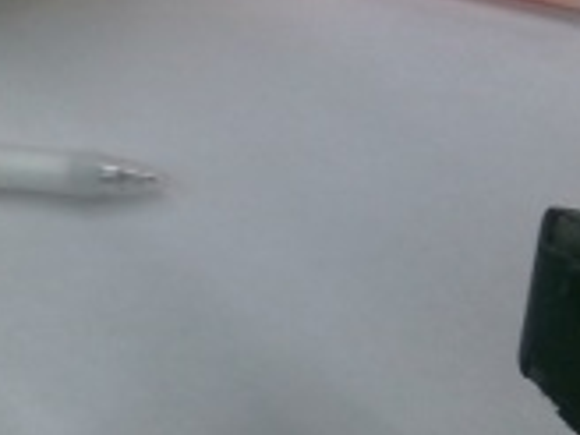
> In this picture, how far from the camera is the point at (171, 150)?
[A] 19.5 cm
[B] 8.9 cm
A
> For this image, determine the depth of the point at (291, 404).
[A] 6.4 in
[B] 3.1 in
A
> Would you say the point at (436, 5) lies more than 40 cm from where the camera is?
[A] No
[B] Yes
A
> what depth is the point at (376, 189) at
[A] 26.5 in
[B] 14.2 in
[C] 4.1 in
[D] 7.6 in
D
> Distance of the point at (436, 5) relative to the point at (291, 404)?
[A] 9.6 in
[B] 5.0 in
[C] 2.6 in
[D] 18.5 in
B
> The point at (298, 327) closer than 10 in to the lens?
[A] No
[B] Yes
B
